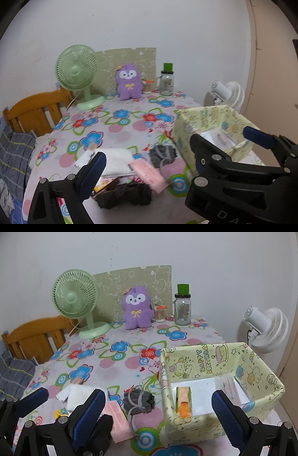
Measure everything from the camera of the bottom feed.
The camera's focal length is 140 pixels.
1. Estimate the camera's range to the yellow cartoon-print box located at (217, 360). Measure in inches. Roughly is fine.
About 11 inches
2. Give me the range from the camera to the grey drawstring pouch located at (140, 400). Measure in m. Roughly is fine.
About 0.24 metres
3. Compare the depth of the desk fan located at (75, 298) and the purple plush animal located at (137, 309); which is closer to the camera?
The desk fan
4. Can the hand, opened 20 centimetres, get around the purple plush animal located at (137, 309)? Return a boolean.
True
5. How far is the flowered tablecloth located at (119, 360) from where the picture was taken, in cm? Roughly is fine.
About 41 centimetres
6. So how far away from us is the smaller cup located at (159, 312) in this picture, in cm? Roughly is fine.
About 64 centimetres
